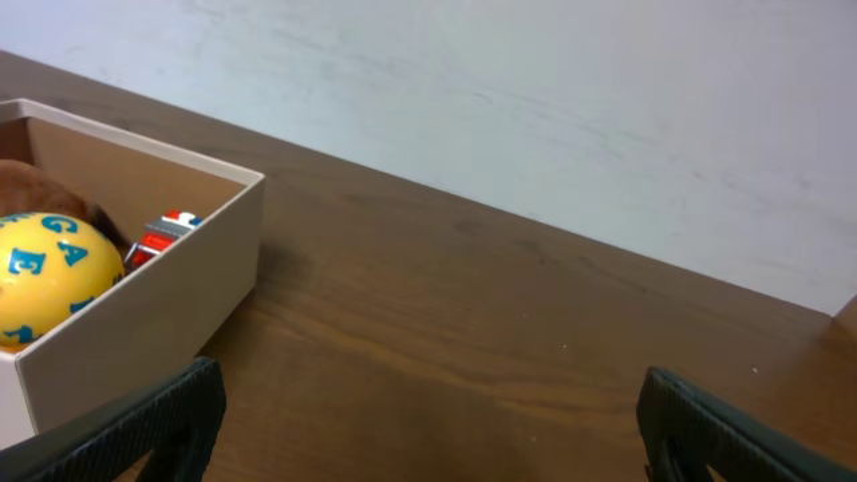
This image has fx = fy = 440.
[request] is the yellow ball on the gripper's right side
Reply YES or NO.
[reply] NO
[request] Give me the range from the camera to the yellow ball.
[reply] Around 19.3 centimeters.
